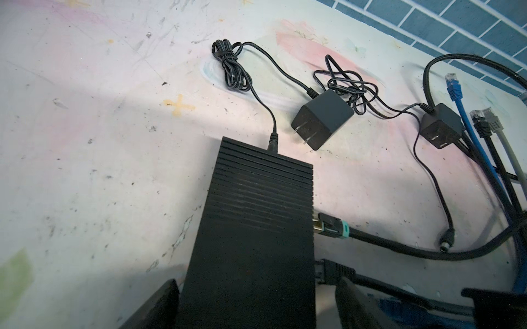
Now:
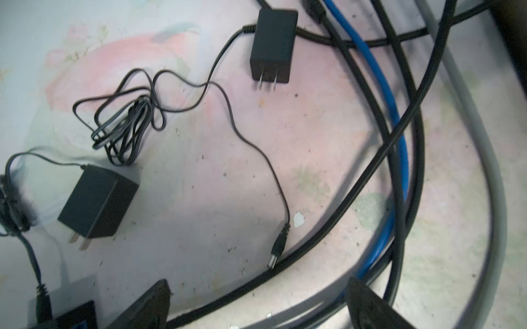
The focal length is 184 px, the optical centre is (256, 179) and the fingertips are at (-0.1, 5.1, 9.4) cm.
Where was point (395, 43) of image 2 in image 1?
[503, 174]
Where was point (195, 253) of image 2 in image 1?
[378, 206]
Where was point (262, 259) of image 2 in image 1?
[429, 243]
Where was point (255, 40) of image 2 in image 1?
[435, 115]
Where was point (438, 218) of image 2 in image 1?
out of view
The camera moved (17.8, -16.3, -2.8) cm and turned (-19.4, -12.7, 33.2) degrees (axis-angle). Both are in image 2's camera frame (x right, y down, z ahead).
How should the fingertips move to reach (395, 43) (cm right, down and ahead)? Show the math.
Match in image 1: (503, 174)
Lens distortion: small
Corrected for the turn = (503, 174) rotated by (19.4, 12.7, -33.2) degrees = (681, -200)
Parallax in x = 681 - 395 = 286 px
Pixels from centre = 681 - 256 = 425 px
Depth = (focal length × move right - pixels from centre × move ahead) / parallax = (184 × 17.8 - 425 × (-2.8)) / 286 = (3275.2 - (-1190)) / 286 = 4465.2 / 286 = 15.6 cm
Right of the camera ≈ 11.8 cm
Down from the camera ≈ -10.8 cm
Offset = (right, down, depth) - fingertips = (11.8, -10.8, 15.6) - (-0.1, 5.1, 9.4) = (11.9, -15.9, 6.2) cm
Between the fingers? no
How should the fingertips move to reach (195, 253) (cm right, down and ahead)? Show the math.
Match in image 1: (378, 206)
Lens distortion: small
Corrected for the turn = (378, 206) rotated by (19.4, 12.7, -33.2) degrees = (433, 37)
Parallax in x = 433 - 195 = 238 px
Pixels from centre = 433 - 256 = 177 px
Depth = (focal length × move right - pixels from centre × move ahead) / parallax = (184 × 17.8 - 177 × (-2.8)) / 238 = (3275.2 - (-495.6)) / 238 = 3770.8 / 238 = 15.8 cm
Right of the camera ≈ -5.2 cm
Down from the camera ≈ 5.9 cm
Offset = (right, down, depth) - fingertips = (-5.2, 5.9, 15.8) - (-0.1, 5.1, 9.4) = (-5.1, 0.8, 6.4) cm
Between the fingers? no
